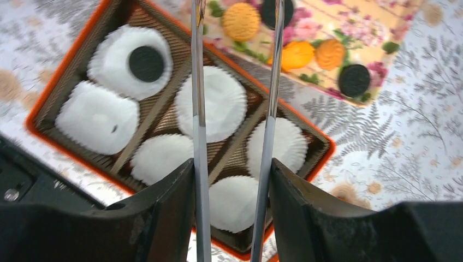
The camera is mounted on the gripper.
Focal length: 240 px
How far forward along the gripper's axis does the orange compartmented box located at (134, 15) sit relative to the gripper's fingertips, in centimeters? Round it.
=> 22 centimeters
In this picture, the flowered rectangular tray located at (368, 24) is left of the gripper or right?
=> Right
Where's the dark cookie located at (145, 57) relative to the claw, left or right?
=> Left
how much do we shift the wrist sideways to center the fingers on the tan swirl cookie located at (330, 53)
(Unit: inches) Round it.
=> 5 inches to the right
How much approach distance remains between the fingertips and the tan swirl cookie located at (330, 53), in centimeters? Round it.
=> 21 centimeters
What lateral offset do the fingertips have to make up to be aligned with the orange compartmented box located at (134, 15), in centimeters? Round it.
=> 13 centimeters to the left
